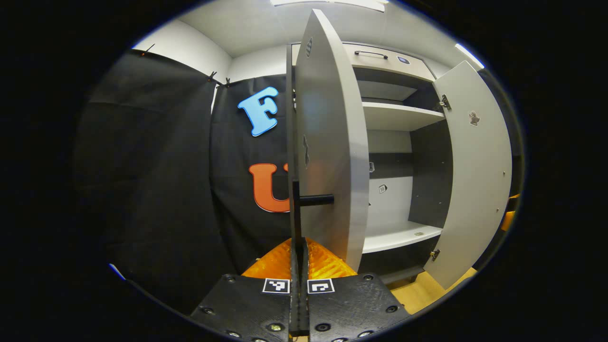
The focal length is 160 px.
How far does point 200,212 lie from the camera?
710 mm

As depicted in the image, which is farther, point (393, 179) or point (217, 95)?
point (217, 95)

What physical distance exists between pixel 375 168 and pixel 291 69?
0.510 m

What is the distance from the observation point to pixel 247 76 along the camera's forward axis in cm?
105.8

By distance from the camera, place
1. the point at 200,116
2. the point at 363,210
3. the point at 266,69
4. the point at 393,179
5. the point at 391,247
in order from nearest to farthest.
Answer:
the point at 363,210
the point at 391,247
the point at 393,179
the point at 200,116
the point at 266,69

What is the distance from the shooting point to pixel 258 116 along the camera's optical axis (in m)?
0.821

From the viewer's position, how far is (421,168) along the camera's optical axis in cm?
48.1

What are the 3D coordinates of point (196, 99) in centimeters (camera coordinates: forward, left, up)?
(65.7, 65.3, 51.8)

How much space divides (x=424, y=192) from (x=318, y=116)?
1.877 feet

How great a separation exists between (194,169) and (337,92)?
0.879 m

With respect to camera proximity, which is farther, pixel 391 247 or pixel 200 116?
pixel 200 116

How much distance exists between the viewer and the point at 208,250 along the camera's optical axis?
0.691 meters

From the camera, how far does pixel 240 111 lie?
81.6 centimetres

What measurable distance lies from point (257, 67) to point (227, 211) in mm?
1439

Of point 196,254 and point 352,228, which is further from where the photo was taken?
point 196,254

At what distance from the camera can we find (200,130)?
730 millimetres

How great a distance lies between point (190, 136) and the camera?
667mm

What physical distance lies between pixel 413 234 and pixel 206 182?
1032 millimetres

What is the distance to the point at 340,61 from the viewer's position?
10.1 centimetres

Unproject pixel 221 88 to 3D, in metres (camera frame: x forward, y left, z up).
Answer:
(0.815, 0.587, 0.701)

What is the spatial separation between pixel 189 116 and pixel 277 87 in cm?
57.9

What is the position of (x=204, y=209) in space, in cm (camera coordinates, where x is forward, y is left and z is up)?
(74.8, 58.4, -24.1)

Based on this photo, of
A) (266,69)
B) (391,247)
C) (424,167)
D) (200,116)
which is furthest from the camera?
(266,69)
